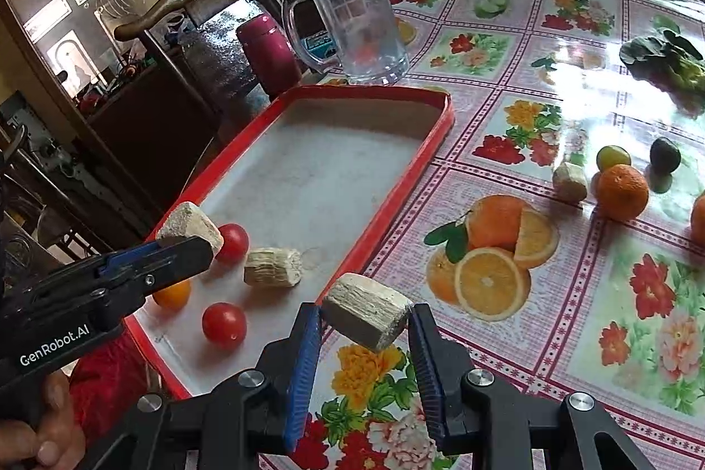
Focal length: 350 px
Set the gripper width for the beige cut chunk at 360,307: how wide is it? Reply in plain English.
=> 2.9 cm
Depth comparison between the beige cut chunk at 360,307 and the red tomato at 224,322: which is farther? Reply in plain English.
=> The red tomato.
Please report the distance between the lens and the red-rimmed tray at 320,173. Reply in plain English.
=> 30.0 cm, roughly.
